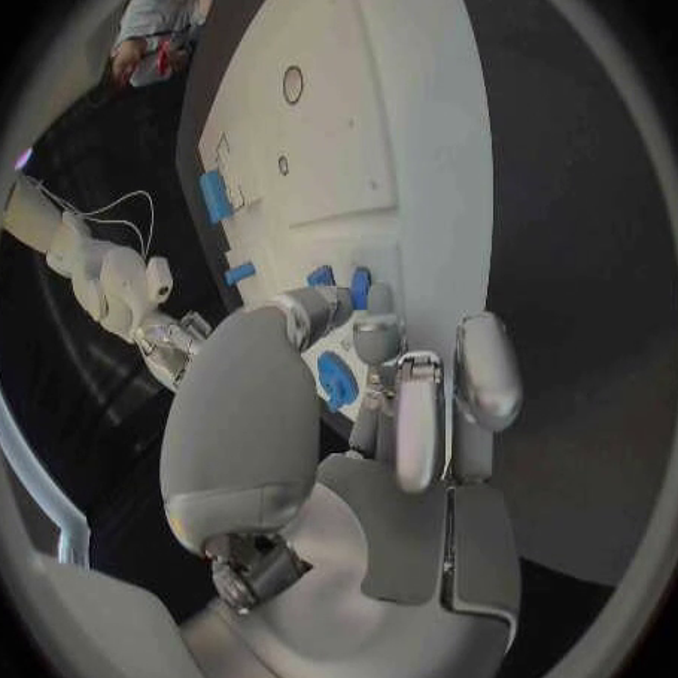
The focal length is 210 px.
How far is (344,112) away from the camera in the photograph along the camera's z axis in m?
0.09

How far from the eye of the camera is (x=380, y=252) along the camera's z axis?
119 millimetres

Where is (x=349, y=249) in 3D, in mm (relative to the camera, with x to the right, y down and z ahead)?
(7, -50, 135)

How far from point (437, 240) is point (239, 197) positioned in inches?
7.69

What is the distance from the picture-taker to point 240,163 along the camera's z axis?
0.522 feet

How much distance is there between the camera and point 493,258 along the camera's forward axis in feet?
0.26

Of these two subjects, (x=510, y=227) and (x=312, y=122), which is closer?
(x=510, y=227)

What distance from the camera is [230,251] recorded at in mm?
316

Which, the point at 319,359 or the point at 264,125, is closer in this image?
the point at 264,125

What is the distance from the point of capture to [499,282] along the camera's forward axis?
8.2cm

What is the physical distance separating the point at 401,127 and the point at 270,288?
222 mm

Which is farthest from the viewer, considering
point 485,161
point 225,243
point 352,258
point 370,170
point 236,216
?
point 225,243

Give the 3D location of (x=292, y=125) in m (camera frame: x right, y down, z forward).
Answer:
(-0.033, -0.121, 0.110)

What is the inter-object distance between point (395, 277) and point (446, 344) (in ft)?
0.16

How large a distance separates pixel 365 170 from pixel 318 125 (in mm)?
42

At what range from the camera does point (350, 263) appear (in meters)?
0.14

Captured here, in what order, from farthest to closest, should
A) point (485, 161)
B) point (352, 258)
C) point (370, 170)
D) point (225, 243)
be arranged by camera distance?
point (225, 243)
point (352, 258)
point (370, 170)
point (485, 161)

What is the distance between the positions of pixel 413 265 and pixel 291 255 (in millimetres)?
126

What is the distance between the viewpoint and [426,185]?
0.09m

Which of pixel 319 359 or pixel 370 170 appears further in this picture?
pixel 319 359

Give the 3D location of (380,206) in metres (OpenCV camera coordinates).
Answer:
(0.023, -0.060, 0.103)

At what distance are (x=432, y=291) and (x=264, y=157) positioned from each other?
0.17 metres

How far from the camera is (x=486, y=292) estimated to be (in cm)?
9.0
